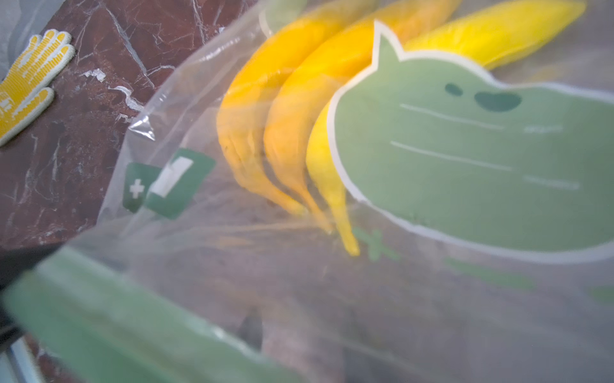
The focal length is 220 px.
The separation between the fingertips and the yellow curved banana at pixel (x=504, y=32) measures 16.9 cm.
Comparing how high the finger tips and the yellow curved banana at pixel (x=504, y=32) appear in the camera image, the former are lower.
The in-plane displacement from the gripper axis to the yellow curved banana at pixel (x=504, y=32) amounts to 10.6 cm right and 10.8 cm up.
